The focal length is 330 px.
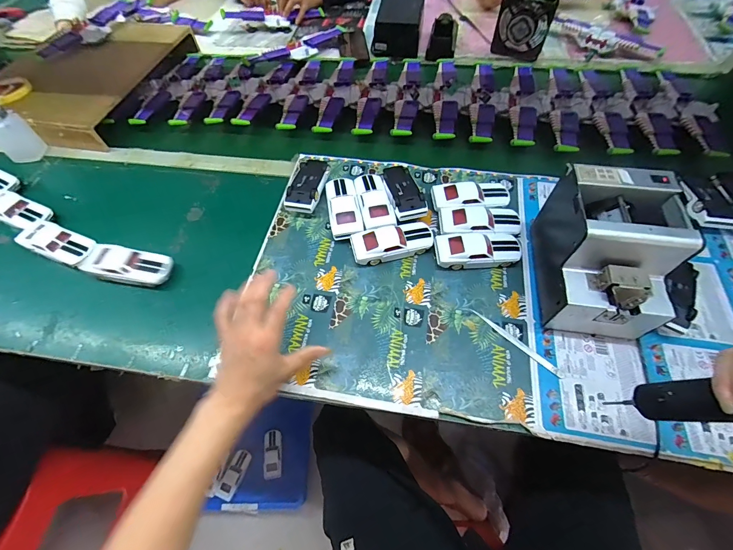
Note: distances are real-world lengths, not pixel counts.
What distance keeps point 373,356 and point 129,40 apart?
1.054m

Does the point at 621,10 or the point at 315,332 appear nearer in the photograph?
the point at 315,332

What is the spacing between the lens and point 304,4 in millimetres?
998

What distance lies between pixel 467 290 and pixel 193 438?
40.0 centimetres

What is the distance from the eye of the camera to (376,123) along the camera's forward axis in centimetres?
73.5

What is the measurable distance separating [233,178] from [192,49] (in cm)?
54.8

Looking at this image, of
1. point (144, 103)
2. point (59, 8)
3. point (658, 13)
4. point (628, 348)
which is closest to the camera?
point (628, 348)

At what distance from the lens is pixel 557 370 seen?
1.458ft

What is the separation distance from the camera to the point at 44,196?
24.80 inches

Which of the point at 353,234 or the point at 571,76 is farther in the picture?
the point at 571,76

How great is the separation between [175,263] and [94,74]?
1.983 feet

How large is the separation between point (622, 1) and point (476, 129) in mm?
796

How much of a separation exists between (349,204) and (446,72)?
1.582ft

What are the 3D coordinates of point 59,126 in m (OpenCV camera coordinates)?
(-0.609, -0.295, 0.660)

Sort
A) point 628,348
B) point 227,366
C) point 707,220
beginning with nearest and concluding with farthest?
1. point 227,366
2. point 628,348
3. point 707,220

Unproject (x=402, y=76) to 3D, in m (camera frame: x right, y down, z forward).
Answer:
(0.085, -0.475, 0.796)

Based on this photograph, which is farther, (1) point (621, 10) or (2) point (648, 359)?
(1) point (621, 10)

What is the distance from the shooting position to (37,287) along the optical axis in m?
0.542

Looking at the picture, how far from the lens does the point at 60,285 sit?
0.539 m

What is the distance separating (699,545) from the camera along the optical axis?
0.875m

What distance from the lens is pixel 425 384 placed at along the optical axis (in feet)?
1.448

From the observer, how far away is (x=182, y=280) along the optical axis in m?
0.542

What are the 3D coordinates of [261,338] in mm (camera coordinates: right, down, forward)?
(-125, 75, 394)
